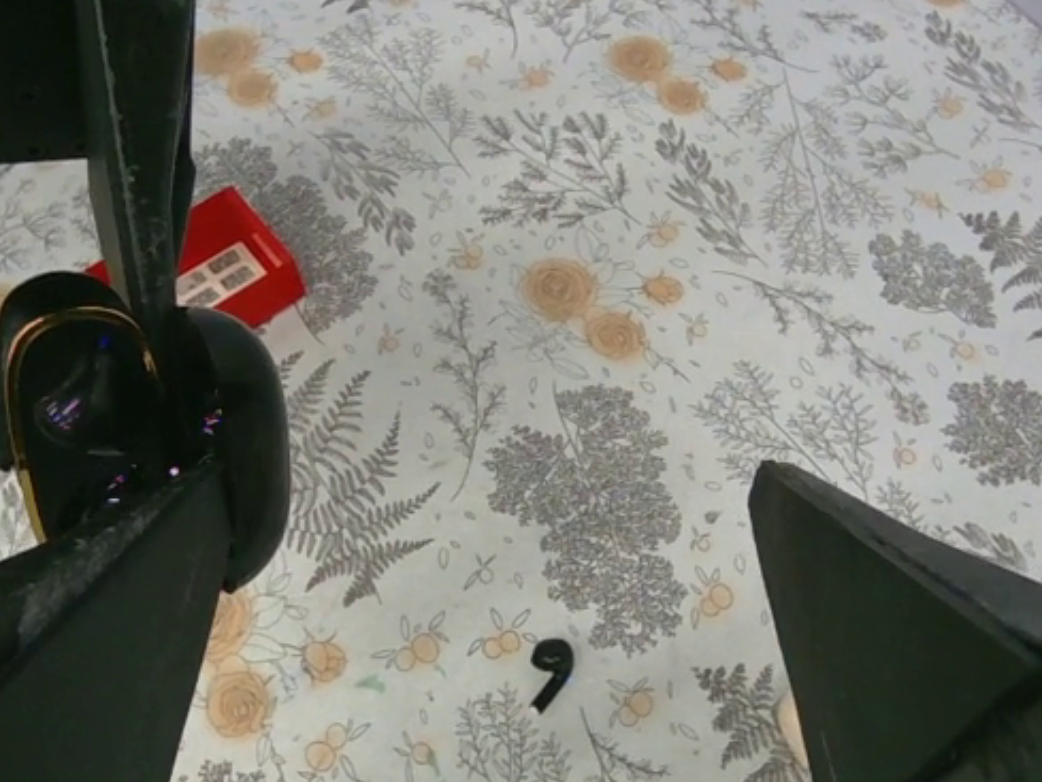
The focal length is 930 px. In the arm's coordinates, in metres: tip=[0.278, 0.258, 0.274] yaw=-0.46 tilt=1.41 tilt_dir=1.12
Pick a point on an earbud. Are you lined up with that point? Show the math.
Earbud: pixel (550, 659)
Where the gripper would land if it went straight down: (507, 750)
Gap right in the image ≈ 0.018 m
Gap up in the image ≈ 0.035 m
Image right, in the arm's axes = (cos(yaw), sin(yaw)) = (cos(-0.46), sin(-0.46)) = (0.896, -0.444)
Image up, in the arm's axes = (-sin(yaw), cos(yaw)) = (0.444, 0.896)
Move = gap right * image right + gap up * image up = 0.018 * (0.896, -0.444) + 0.035 * (0.444, 0.896) = (0.032, 0.023) m
Target = tip + move = (0.278, 0.258) + (0.032, 0.023) = (0.310, 0.281) m
Length of the move = sqrt(0.032^2 + 0.023^2) = 0.039 m
Lined up (within 0.02 m)? 0.039 >= 0.02, so no
